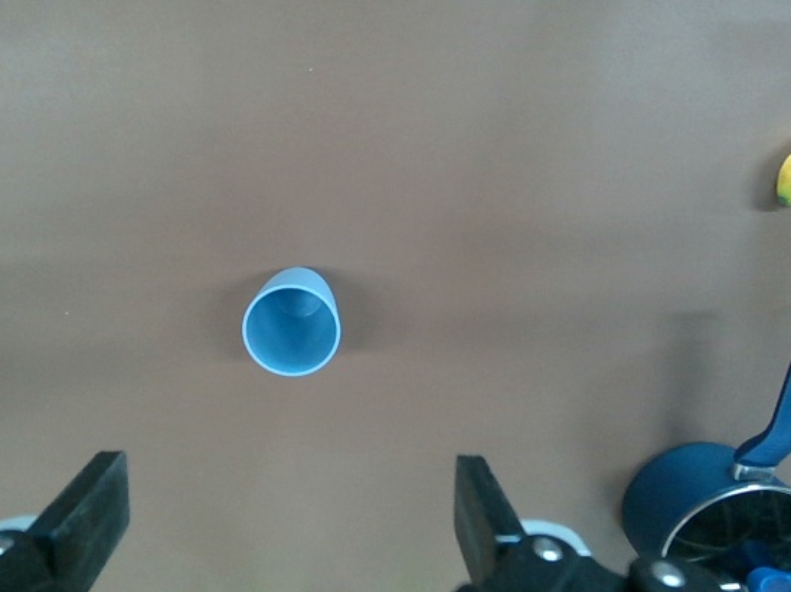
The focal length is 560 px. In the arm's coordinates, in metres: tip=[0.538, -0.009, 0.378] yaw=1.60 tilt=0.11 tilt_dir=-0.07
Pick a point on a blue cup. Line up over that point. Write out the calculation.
Blue cup: at (293, 332)
Spot straight below the gripper: (322, 241)
Offset right in the image ≈ -0.028 m
Offset up in the image ≈ -0.081 m
Image right, in the arm's axes = (cos(yaw), sin(yaw)) = (cos(1.60), sin(1.60)) = (-0.029, 1.000)
Image up, in the arm's axes = (-sin(yaw), cos(yaw)) = (-1.000, -0.029)
Move = offset right * image right + offset up * image up = -0.028 * (-0.029, 1.000) + (-0.081) * (-1.000, -0.029) = (0.082, -0.026) m
Goal = tip + move = (0.538, -0.009) + (0.082, -0.026) = (0.620, -0.035) m
Length of the move = sqrt(0.082^2 + (-0.026)^2) = 0.086 m
Lined up already (within 0.02 m)? 0.086 >= 0.02, so no
